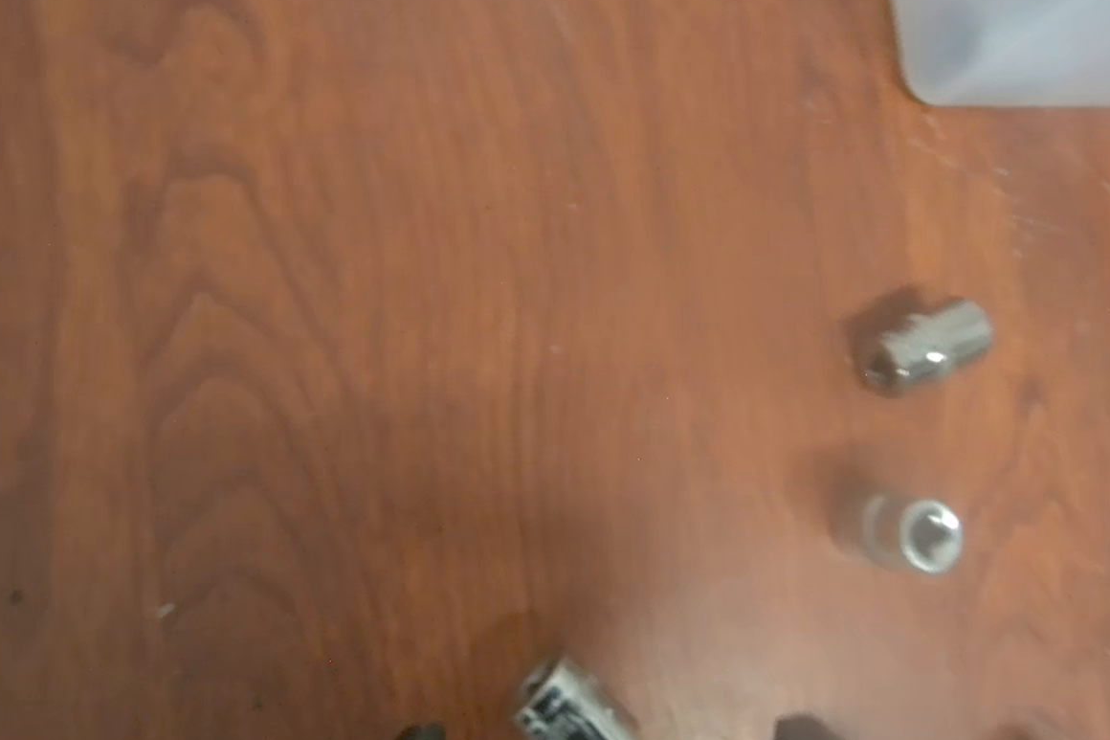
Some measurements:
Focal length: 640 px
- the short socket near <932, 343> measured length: 3 cm
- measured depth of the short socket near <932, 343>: 15 cm
